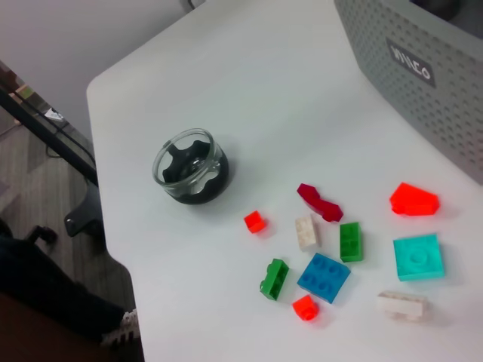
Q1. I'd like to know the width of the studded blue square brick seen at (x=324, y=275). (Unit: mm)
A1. Somewhere near 30 millimeters.

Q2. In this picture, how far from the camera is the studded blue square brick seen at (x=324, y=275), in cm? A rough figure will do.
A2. The studded blue square brick seen at (x=324, y=275) sits about 36 centimeters away.

